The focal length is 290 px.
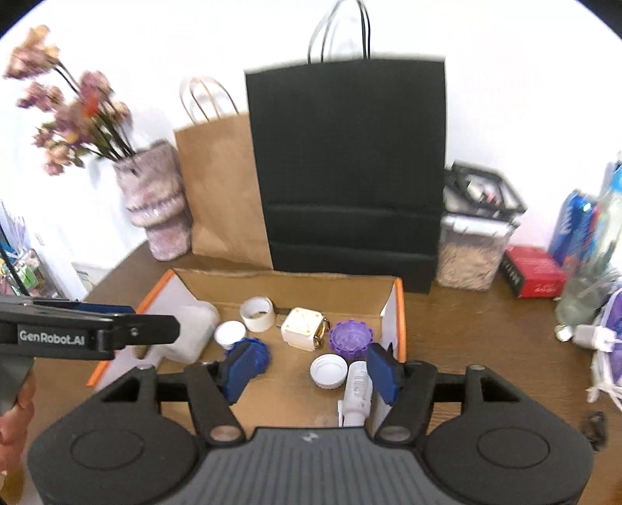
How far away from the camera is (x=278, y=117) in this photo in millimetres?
323

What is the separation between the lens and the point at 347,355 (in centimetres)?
32.1

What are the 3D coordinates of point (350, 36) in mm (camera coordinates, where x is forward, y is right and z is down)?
(301, 54, -349)

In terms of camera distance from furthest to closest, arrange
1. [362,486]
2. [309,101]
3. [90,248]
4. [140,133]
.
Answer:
[90,248] → [140,133] → [309,101] → [362,486]

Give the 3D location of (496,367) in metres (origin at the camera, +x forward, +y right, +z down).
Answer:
(0.289, 0.223, 0.105)

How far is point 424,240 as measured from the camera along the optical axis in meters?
0.36

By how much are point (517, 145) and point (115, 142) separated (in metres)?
0.69

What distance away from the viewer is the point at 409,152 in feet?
0.98

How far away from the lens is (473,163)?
37.0 centimetres

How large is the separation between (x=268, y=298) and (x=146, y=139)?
46.8 centimetres

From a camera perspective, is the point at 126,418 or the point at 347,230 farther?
the point at 347,230

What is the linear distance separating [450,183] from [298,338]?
0.27 m

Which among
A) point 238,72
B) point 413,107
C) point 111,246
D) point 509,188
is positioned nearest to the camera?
point 413,107

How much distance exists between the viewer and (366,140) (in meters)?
0.31

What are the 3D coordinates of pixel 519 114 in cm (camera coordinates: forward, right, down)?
(29.1, 30.5, -24.4)

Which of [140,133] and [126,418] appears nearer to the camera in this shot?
[126,418]

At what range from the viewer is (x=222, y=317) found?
0.41 meters

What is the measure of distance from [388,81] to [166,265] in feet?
1.73

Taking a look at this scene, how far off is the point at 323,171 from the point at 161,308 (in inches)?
11.42

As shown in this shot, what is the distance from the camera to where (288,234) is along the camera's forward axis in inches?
16.82

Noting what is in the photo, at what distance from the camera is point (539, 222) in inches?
15.00

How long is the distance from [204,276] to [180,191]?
0.769ft

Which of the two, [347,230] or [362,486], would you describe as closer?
[362,486]
